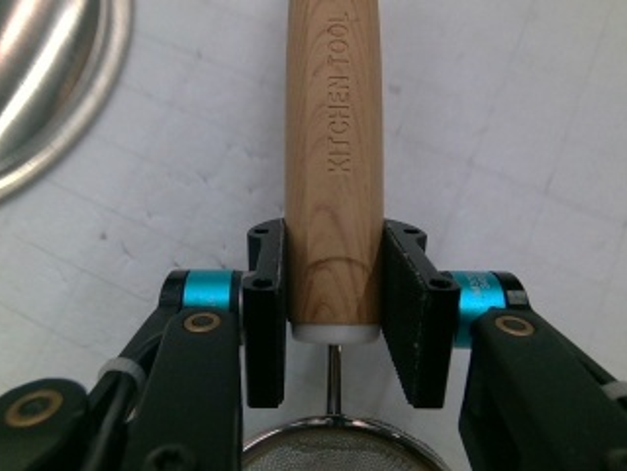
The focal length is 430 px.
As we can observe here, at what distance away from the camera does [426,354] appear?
0.069m

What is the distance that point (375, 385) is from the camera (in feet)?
0.395

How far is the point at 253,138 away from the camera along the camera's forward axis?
0.444 feet

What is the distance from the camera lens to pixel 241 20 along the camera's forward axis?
144 millimetres

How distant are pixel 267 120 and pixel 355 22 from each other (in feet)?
0.164

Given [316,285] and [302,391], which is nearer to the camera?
[316,285]

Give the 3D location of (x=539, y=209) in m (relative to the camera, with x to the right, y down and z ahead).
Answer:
(0.069, -0.008, 0.132)

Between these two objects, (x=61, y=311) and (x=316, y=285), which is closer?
(x=316, y=285)

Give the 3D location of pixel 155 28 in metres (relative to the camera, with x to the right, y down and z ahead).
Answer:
(-0.054, -0.071, 0.143)

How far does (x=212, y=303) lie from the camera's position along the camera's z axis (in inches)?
2.92

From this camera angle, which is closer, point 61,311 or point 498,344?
point 498,344

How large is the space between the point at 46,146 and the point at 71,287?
0.153 ft

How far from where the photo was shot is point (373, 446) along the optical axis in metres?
0.085

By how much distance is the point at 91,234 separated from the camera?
128mm

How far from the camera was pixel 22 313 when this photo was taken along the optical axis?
4.85 inches

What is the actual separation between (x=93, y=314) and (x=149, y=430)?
0.091 metres

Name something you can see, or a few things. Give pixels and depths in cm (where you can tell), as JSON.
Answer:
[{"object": "small mesh strainer", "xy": [337, 452]}, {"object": "wooden handle", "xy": [332, 167], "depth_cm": 8.6}]

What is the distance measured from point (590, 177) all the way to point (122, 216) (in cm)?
14.6
